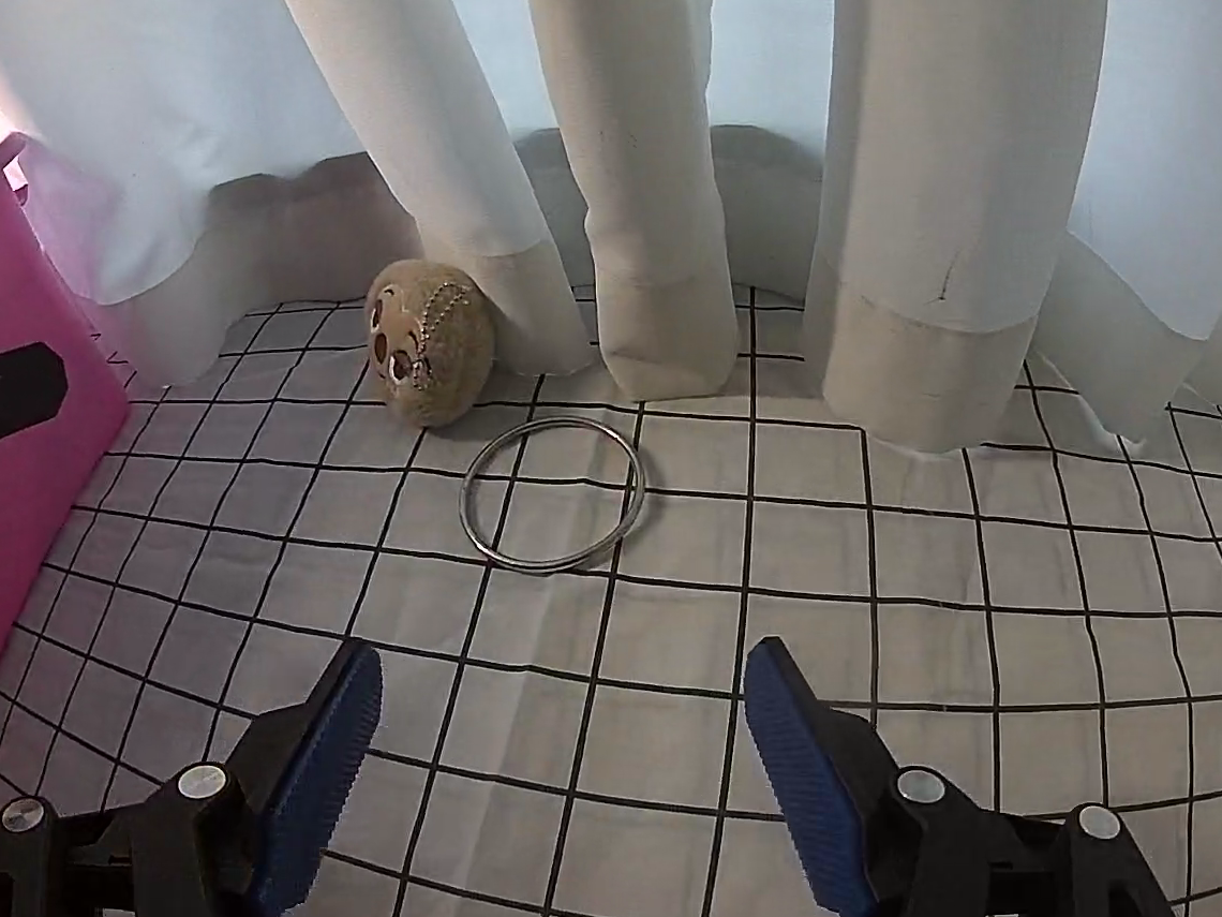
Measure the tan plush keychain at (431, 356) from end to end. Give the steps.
Actual size ≈ 7.1 cm
Edge pixels: (431, 262), (431, 429)
Size in the image = 429 - 262 = 167 px
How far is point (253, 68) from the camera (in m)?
0.26
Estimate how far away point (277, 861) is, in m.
0.07
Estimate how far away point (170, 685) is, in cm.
23.2
